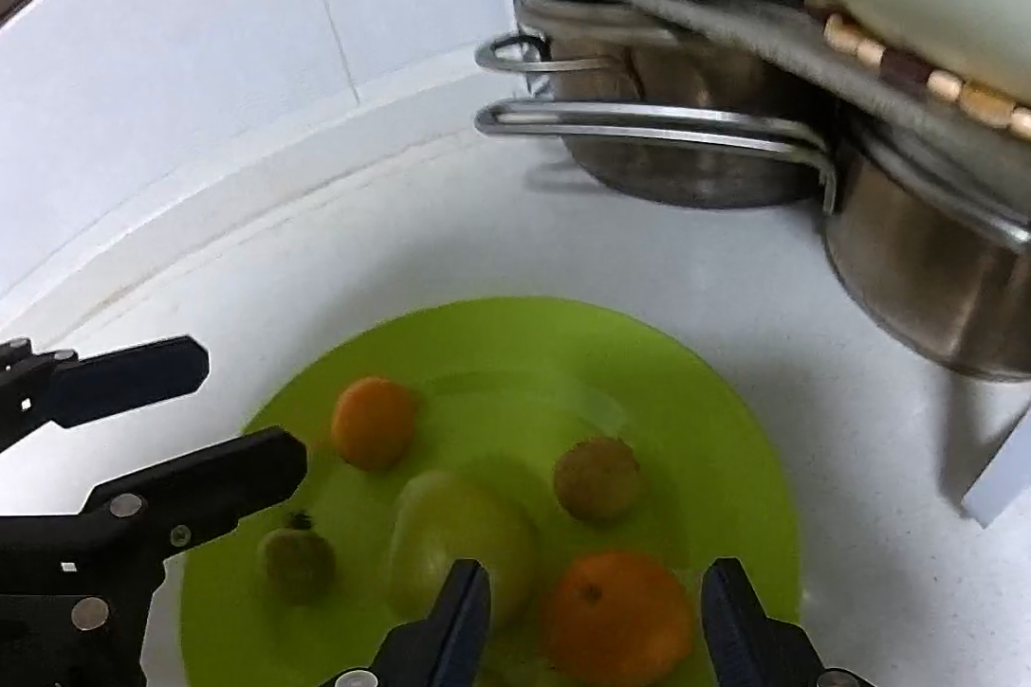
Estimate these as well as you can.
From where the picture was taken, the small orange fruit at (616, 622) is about 5.5 inches away.
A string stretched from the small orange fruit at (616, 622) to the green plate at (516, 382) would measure 4.6 inches.
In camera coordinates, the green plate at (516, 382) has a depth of 9.1 inches.
